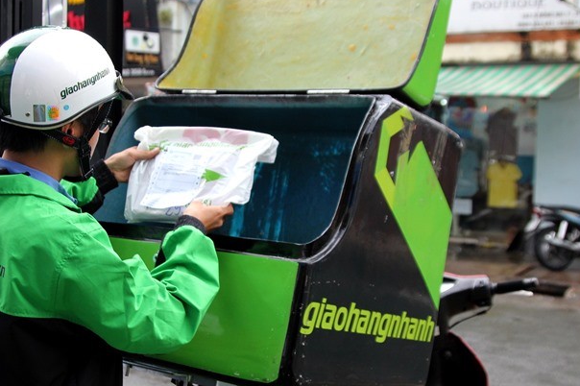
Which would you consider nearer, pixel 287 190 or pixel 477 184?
pixel 287 190

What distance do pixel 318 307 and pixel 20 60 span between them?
96 cm

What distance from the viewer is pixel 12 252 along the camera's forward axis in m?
1.62

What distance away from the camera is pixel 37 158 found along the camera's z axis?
1.76 metres

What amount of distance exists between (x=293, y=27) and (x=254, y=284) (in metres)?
1.53

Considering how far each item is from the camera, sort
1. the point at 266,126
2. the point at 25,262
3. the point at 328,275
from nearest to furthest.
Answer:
the point at 25,262 → the point at 328,275 → the point at 266,126

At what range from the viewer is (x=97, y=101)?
1.81 meters

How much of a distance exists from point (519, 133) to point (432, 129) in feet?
34.4

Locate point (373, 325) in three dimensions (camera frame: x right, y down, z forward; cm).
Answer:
(24, 38, 234)

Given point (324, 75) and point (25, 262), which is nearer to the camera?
point (25, 262)

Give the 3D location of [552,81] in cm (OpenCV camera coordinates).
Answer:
(356, -152, 1106)

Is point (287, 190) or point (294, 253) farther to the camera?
point (287, 190)

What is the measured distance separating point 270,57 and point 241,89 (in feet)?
0.83

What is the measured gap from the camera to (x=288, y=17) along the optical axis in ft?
11.0

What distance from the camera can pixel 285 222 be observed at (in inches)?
130

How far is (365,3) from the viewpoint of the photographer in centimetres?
330

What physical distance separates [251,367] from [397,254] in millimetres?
569

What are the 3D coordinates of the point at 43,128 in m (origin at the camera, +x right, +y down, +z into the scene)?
(-0.53, -0.14, 1.73)

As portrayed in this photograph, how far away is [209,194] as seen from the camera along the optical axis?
2.27 meters

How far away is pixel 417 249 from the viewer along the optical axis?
2.50m

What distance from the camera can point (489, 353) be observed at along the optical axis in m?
6.32

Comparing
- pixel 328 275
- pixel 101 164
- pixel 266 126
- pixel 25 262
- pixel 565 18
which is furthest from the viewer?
pixel 565 18

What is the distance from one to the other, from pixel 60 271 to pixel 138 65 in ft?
39.8
